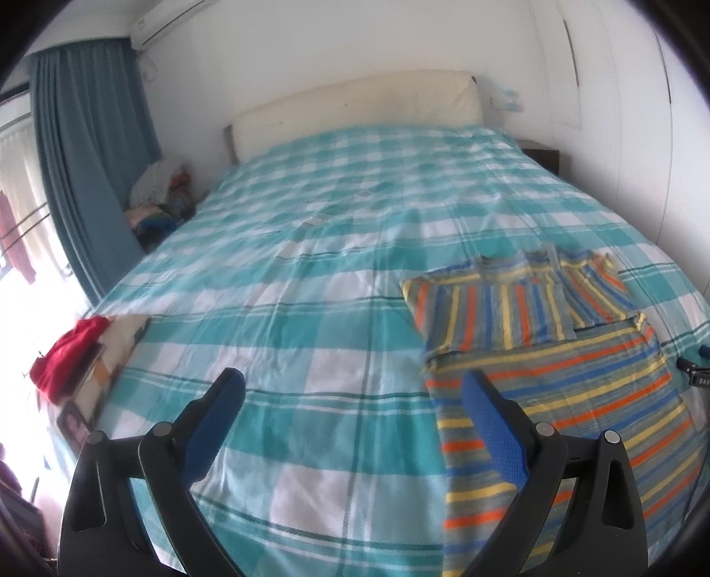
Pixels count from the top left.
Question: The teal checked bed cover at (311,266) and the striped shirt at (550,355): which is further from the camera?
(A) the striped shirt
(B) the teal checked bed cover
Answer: B

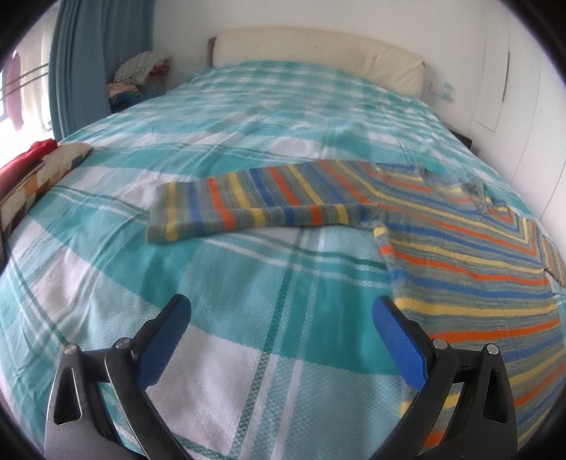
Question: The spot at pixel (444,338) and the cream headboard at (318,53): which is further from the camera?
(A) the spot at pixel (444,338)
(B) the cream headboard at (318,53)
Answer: B

